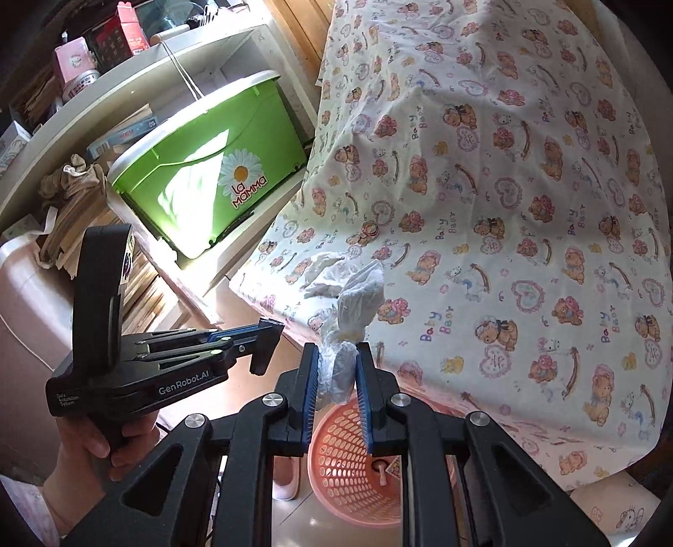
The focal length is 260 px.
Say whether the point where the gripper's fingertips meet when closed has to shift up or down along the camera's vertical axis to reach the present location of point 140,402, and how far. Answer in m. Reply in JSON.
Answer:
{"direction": "down", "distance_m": 0.023}

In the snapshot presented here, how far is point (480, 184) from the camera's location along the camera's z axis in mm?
245

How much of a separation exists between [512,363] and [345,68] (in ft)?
1.658

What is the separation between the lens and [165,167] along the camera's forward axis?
0.370 m

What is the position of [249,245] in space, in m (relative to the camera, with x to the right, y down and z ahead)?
(-0.180, -0.078, 0.514)

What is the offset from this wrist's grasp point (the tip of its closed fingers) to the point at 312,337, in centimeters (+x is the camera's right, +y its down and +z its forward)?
(-2.8, 2.5, 16.0)

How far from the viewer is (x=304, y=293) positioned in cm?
31.1

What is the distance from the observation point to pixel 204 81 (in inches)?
22.49

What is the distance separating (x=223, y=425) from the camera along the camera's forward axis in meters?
0.067

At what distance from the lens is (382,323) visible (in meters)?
0.236

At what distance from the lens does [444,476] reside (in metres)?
0.044

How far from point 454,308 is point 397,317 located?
0.053 metres

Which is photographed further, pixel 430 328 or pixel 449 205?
pixel 449 205

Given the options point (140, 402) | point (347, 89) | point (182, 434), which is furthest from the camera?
point (347, 89)

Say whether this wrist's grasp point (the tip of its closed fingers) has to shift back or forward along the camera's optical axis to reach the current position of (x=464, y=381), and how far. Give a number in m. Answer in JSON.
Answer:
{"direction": "forward", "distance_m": 0.037}

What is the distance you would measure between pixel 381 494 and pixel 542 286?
0.515 m

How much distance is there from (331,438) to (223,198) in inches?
20.36

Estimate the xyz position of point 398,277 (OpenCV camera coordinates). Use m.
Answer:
(0.066, -0.006, 0.267)

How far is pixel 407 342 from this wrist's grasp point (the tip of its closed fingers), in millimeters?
102

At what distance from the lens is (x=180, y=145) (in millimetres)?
372

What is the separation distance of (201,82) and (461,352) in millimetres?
969

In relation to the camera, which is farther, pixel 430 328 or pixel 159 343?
pixel 430 328

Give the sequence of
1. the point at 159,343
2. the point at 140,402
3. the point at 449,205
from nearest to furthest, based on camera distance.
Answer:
the point at 140,402 → the point at 159,343 → the point at 449,205

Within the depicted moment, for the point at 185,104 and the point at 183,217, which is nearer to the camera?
the point at 183,217

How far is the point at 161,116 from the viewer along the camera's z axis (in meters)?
0.514

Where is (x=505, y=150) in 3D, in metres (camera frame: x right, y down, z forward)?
(0.180, -0.142, 0.204)

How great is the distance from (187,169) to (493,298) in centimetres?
52.7
